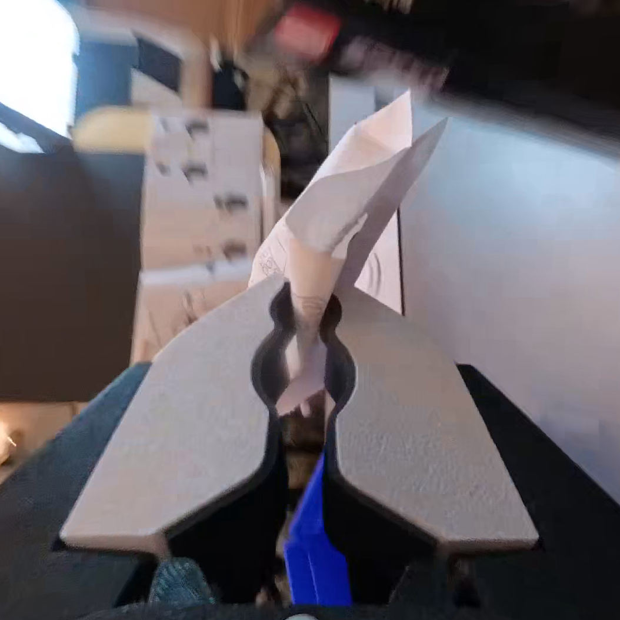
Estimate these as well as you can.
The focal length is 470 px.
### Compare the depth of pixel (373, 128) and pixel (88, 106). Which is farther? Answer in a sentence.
The more distant is pixel (88, 106).

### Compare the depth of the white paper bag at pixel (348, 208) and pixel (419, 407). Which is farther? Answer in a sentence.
The more distant is the white paper bag at pixel (348, 208).

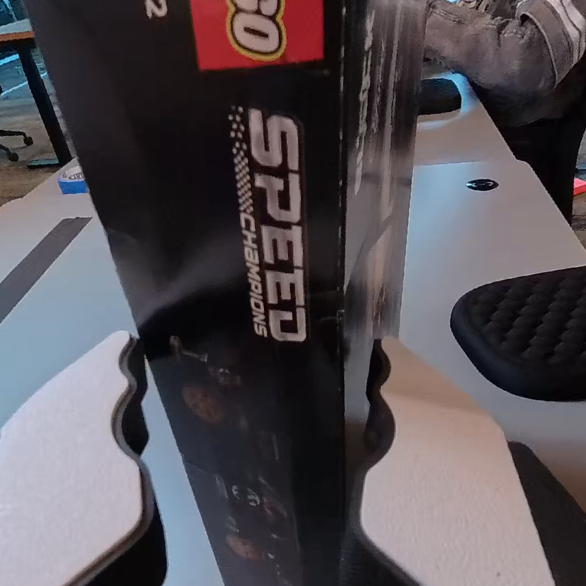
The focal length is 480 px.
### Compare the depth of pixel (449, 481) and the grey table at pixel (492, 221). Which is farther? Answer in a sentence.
The more distant is the grey table at pixel (492, 221).

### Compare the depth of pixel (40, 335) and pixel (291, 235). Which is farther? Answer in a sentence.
The more distant is pixel (40, 335).

